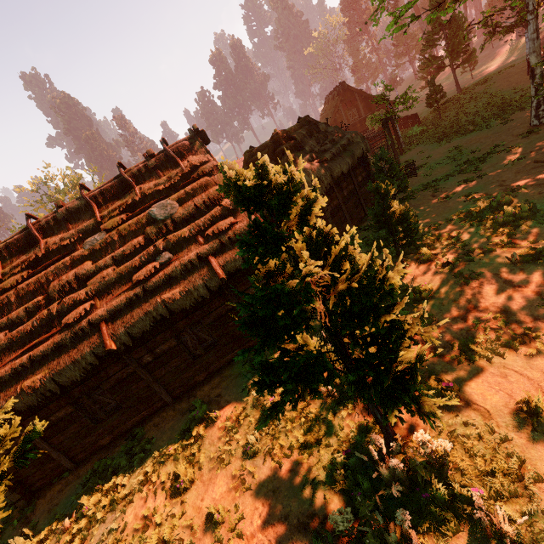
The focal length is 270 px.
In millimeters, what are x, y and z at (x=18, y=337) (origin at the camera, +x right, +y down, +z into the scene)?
(-8293, 2125, 8891)

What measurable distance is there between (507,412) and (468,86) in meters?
37.1

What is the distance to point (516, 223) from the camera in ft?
30.9

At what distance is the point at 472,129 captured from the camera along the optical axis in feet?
63.4

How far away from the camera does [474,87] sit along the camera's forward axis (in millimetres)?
26547

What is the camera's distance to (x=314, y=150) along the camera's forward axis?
14180 mm

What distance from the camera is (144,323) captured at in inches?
344

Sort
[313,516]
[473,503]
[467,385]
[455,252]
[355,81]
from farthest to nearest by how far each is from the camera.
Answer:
[355,81], [455,252], [467,385], [313,516], [473,503]

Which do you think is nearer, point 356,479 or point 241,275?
point 356,479

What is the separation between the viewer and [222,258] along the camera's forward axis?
8.99 m

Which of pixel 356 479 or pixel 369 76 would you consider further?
pixel 369 76

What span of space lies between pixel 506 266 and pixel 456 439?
572 centimetres

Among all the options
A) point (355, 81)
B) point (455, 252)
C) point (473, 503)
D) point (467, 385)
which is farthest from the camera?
point (355, 81)

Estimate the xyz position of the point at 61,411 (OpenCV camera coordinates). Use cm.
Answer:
(-705, 469, 912)

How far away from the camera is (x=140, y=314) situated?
8.66 meters

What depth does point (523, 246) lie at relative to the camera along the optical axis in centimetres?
850

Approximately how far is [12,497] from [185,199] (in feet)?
38.4

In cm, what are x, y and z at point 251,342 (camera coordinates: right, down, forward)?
(-80, 272, 1041)

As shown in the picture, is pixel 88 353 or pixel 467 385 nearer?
pixel 467 385

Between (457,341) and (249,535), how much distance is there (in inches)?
255

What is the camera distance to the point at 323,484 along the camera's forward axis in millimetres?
5672

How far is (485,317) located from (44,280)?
1386 cm

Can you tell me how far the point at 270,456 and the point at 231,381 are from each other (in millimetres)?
3201
